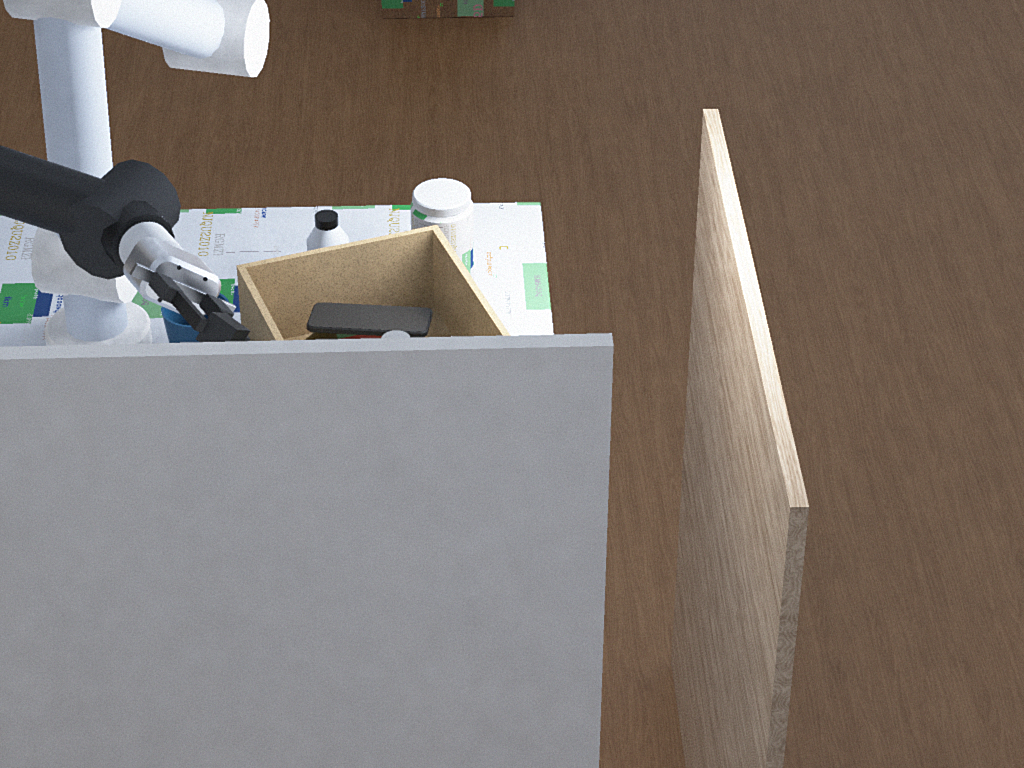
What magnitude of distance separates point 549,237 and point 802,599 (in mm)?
1178

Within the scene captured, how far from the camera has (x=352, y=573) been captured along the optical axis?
7.452 ft

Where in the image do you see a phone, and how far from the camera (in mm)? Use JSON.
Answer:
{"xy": [369, 319], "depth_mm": 2849}

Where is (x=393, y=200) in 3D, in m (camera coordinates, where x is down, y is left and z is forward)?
(-0.382, 0.247, 4.868)

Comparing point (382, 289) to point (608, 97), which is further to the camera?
point (608, 97)

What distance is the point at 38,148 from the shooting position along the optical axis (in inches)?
198.28

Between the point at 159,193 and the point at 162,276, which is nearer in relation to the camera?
the point at 162,276

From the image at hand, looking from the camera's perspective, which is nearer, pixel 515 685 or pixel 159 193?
pixel 515 685

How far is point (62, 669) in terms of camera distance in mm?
2329

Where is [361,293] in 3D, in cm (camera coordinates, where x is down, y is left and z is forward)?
(-11.4, 18.9, 293.5)

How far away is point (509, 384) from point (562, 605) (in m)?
0.277

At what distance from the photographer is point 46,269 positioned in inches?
110.47

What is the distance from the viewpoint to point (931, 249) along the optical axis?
4.722m

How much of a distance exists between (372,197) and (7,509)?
8.942 ft

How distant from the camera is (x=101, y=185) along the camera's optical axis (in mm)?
2516

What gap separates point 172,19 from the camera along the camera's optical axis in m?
2.786

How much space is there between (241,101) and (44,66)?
2546mm

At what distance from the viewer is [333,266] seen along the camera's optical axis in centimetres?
289.7
